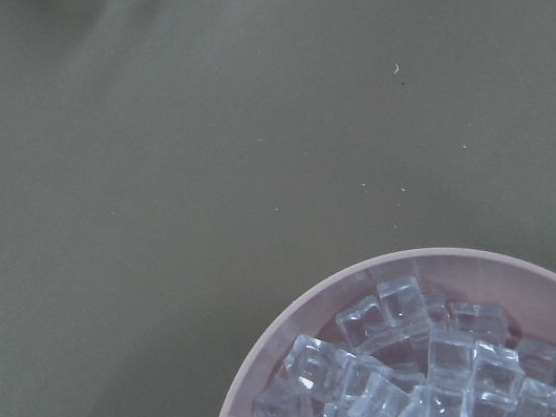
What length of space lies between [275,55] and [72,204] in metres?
0.171

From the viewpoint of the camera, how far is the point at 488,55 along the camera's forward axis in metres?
0.333

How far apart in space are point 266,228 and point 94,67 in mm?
170

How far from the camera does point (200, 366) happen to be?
0.296 meters

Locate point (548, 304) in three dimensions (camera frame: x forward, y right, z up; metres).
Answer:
(0.221, 0.120, -0.042)

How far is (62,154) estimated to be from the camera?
12.94 inches

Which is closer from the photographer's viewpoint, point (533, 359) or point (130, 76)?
point (533, 359)

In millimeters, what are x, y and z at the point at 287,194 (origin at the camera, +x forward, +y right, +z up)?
(317, 6, 9)

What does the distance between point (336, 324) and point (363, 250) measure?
0.075 meters

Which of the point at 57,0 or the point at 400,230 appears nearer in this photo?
the point at 400,230

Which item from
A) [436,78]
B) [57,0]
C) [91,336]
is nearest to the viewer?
[91,336]

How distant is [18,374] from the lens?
29.8 centimetres

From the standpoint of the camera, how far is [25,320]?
1.000 ft

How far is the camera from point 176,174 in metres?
0.323

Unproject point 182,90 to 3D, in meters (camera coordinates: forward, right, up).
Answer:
(0.336, -0.067, 0.082)

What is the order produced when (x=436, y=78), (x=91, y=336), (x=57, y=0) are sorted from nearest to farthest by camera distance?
1. (x=91, y=336)
2. (x=436, y=78)
3. (x=57, y=0)

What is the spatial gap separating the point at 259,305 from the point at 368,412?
99 millimetres

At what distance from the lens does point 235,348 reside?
0.975ft

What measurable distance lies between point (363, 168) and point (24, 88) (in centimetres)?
24.5

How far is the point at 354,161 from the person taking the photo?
1.052 ft

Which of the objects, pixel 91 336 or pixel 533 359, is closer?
pixel 533 359

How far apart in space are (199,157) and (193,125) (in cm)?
2.3

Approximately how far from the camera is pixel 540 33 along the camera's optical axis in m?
0.335
